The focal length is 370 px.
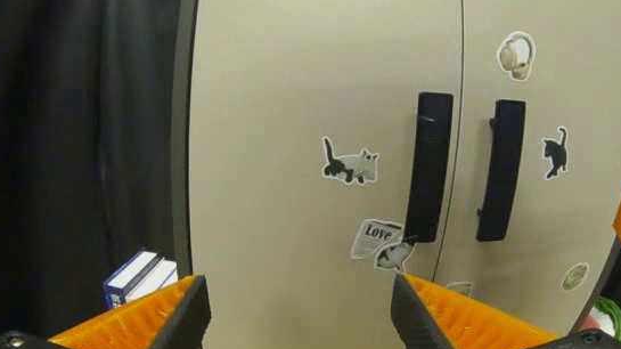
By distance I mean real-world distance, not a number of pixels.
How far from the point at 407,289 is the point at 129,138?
2.589ft

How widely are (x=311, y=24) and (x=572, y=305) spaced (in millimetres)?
492

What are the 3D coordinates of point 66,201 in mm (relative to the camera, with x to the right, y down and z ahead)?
(-521, 87, 661)

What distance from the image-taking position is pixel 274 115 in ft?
1.03

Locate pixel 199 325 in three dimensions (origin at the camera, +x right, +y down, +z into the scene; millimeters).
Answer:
(-45, 73, 136)

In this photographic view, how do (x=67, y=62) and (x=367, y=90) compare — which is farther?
(x=67, y=62)

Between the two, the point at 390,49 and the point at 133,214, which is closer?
the point at 390,49

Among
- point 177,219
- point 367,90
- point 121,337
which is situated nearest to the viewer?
point 121,337

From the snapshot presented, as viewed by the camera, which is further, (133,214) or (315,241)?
(133,214)

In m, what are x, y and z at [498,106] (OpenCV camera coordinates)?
(0.155, -0.058, 0.266)

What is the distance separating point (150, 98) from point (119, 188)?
0.26 metres

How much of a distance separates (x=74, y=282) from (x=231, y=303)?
557mm

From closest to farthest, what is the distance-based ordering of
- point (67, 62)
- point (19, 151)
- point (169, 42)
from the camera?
1. point (19, 151)
2. point (67, 62)
3. point (169, 42)

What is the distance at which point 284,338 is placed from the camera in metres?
0.39

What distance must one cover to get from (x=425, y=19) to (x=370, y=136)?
0.13 meters

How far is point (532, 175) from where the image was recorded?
0.31m

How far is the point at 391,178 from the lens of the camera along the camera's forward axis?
32.3 cm

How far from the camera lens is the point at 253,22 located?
29.2cm

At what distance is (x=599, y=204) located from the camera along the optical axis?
0.32 meters

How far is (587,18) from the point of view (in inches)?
10.72

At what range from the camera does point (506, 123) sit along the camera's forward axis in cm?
26.8

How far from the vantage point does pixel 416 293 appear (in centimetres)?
13.6

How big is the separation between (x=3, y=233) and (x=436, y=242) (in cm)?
67.7
